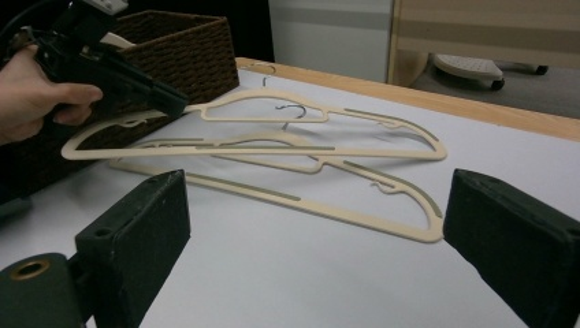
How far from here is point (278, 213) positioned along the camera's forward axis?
298mm

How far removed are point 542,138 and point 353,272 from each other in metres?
0.291

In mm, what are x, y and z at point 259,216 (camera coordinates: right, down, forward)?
(-30, 53, 299)

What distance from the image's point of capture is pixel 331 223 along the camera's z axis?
282 mm

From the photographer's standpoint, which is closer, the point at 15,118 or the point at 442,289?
the point at 442,289

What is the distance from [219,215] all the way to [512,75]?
2.106 meters

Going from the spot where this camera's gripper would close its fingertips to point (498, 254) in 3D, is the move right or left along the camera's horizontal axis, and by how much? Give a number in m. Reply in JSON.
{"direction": "right", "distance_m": 0.046}

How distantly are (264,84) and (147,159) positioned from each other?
258mm

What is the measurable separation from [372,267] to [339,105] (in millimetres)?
279

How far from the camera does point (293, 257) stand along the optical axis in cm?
25.7

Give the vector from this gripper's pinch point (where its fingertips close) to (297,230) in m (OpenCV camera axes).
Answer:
(-0.001, 0.056, 0.167)

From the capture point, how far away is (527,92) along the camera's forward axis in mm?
1604

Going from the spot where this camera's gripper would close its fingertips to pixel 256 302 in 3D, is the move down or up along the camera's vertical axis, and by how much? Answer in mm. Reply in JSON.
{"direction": "down", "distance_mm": 101}

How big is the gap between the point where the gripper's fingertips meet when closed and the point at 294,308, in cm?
15.0

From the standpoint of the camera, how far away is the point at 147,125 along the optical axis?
1.457ft

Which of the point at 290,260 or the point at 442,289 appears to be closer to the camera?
the point at 442,289

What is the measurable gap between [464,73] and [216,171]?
177.9cm

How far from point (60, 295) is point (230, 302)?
0.656 feet

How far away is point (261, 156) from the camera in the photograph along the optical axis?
37.7 centimetres

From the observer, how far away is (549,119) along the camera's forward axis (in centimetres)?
40.5

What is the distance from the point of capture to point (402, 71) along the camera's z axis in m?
1.630

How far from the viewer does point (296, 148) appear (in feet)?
1.214

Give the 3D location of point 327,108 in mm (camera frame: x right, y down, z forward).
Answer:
(56, -81, 437)

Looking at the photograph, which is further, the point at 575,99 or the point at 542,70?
the point at 542,70

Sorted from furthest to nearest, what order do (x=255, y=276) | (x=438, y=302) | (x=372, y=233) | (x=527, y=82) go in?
(x=527, y=82) > (x=372, y=233) > (x=255, y=276) > (x=438, y=302)

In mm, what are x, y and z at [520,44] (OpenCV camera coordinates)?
(906, -469, 1157)

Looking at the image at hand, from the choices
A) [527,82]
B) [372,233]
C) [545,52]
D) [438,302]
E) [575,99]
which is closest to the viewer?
[438,302]
